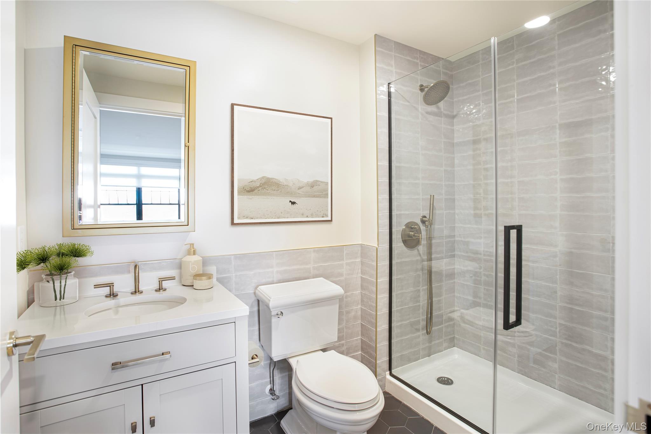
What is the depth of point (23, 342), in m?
0.760
